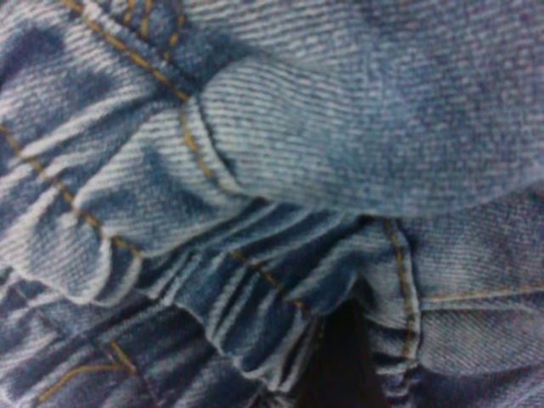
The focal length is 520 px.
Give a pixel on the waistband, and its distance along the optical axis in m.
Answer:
[212, 288], 0.103 m

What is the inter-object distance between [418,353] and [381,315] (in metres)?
0.011

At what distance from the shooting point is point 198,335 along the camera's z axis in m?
0.111

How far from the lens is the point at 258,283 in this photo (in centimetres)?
10.5

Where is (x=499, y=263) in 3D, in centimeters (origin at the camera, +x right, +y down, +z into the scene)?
(4.3, 1.0, 10.1)

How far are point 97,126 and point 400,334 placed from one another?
0.072 m

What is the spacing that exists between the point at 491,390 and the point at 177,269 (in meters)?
0.071

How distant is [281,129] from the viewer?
9.2 cm

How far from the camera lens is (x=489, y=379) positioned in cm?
11.2

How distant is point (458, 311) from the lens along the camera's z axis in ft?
0.347

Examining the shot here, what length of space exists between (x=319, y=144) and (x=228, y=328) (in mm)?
41

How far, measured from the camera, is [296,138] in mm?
92

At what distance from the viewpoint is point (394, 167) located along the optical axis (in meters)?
0.091

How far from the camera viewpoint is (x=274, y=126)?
9.2cm

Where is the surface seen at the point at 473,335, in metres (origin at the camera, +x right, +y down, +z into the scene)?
(0.039, 0.025, 0.106)
